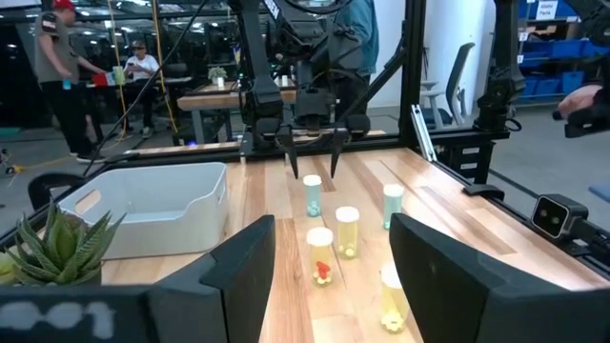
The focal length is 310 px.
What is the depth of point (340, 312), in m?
0.30
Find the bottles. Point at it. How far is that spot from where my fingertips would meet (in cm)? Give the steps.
Where the fingertips would meet: pixel (335, 228), depth ≈ 11.0 cm
Bottles: pixel (347, 229), depth ≈ 36.2 cm
Forward = object depth - fingertip depth = 36.2 - 11.0 = 25.2 cm
Right of the fingertips ≈ 3.7 cm
Down from the fingertips ≈ 4.5 cm
Total distance = sqrt(forward^2 + right^2 + down^2) = sqrt(25.2^2 + 3.7^2 + 4.5^2) = 25.9 cm
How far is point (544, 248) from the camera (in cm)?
37.0
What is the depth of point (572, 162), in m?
2.62
